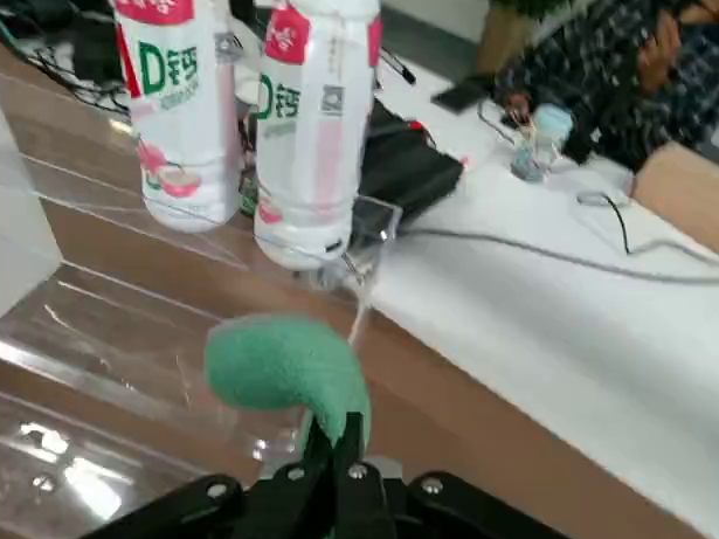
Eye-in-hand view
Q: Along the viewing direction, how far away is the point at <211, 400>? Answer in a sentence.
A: From the viewpoint of this photo, the point at <211, 400> is 428 millimetres away.
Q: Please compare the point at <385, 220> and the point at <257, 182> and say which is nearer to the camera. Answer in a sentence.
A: Depth-wise, of the point at <385, 220> and the point at <257, 182>, the nearer is the point at <257, 182>.
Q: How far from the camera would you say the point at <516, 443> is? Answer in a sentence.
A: Looking through the camera, the point at <516, 443> is about 458 millimetres away.
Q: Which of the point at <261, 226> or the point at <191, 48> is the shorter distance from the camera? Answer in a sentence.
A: Comparing how far the point at <261, 226> and the point at <191, 48> are from the camera, the nearer is the point at <191, 48>.
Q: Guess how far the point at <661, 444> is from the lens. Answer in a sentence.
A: The point at <661, 444> lies at roughly 487 millimetres from the camera.
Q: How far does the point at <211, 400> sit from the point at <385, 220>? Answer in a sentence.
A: The Euclidean distance from the point at <385, 220> to the point at <211, 400> measures 248 millimetres.
